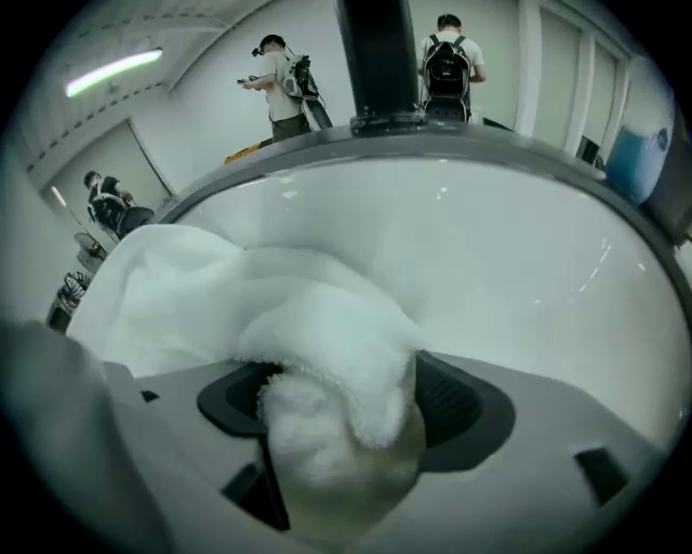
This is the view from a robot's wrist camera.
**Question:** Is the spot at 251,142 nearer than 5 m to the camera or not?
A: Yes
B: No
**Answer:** A

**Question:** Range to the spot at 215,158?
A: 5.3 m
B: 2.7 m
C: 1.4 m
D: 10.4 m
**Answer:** B

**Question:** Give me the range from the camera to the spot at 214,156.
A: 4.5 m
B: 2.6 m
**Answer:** B

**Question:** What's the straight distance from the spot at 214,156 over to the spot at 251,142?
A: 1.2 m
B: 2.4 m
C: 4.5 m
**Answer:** A

